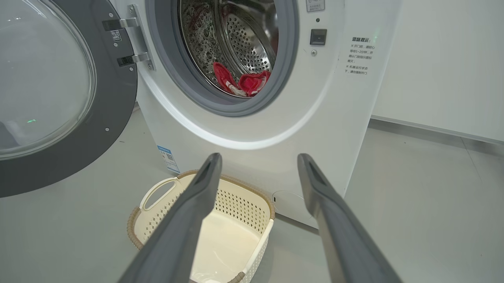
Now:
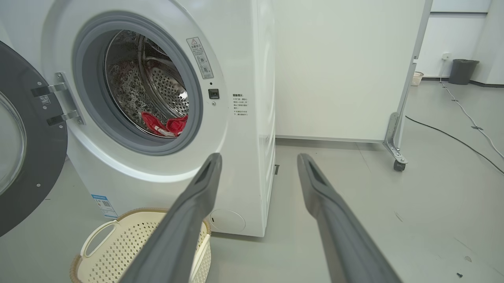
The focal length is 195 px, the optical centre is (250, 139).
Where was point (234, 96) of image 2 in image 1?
[354, 40]
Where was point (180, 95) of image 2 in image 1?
[254, 50]
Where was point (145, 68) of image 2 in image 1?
[220, 14]
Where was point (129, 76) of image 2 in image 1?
[203, 23]
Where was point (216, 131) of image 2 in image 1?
[307, 95]
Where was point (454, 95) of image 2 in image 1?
out of view
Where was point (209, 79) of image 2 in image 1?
[316, 12]
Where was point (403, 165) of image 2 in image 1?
out of view
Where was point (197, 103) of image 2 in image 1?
[290, 51]
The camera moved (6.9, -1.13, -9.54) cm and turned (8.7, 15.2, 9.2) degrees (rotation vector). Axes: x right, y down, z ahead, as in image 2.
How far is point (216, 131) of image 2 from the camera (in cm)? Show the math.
Match in image 1: (307, 95)
Lens distortion: small
Without the rotation = (307, 95) rotated by (-8.7, -15.2, -9.2) degrees = (248, 122)
Parallax in x = 248 − 216 = 32 px
Pixels from centre = 248 − 250 = -2 px
Depth = (focal length × move right − pixels from centre × move ahead) ÷ parallax = (195 × 6.9 − (-2) × (-9.54)) ÷ 32 = (1345.5 − 19.08) ÷ 32 = 1326.42 ÷ 32 = 41.5 cm
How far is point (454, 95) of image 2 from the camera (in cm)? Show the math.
Match in image 1: out of view, so can't triangulate
Depth ≈ 166.9 cm
